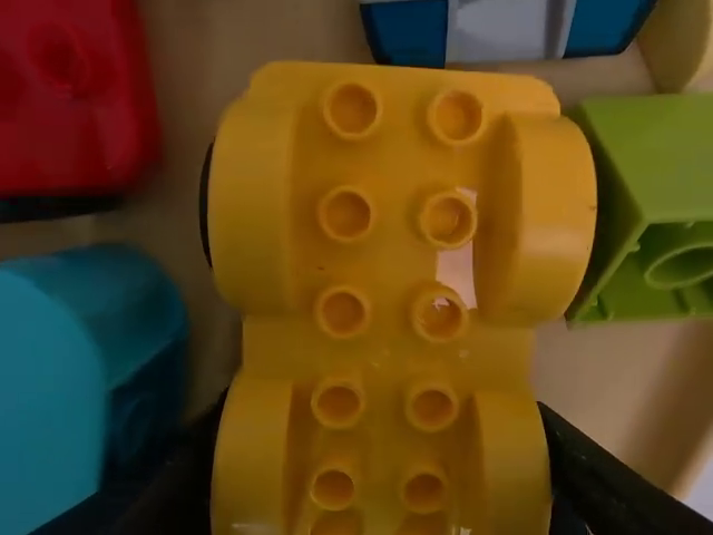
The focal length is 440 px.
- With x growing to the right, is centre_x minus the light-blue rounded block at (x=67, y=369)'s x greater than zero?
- Yes
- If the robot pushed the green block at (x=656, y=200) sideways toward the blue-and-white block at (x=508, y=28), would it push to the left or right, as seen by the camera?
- Left
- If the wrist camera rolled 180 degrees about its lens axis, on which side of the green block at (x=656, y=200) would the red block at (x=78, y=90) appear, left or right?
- Right
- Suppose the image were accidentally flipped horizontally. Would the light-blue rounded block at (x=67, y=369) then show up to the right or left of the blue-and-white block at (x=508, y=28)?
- Right
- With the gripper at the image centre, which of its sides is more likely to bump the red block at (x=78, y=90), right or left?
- Left
